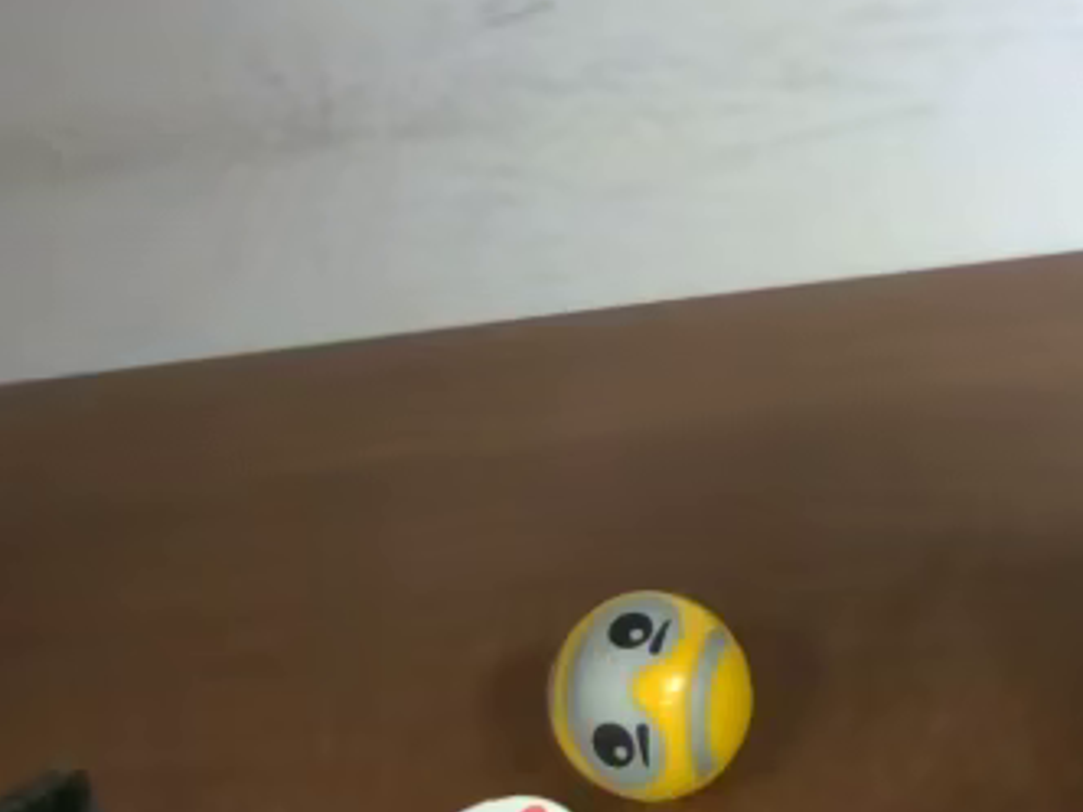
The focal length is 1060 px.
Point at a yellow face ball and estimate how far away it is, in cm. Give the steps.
Pixel: (654, 670)
Edge pixels: (555, 663), (746, 727)
Apparent span = √((746 - 555)² + (727 - 663)²) = 201 px
True span ≈ 5.6 cm
Distance = focal length · true span / apparent span = 1060 · 5.6 / 201 = 29.5 cm
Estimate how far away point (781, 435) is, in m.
0.486
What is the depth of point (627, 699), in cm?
28.0
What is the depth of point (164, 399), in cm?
60.8
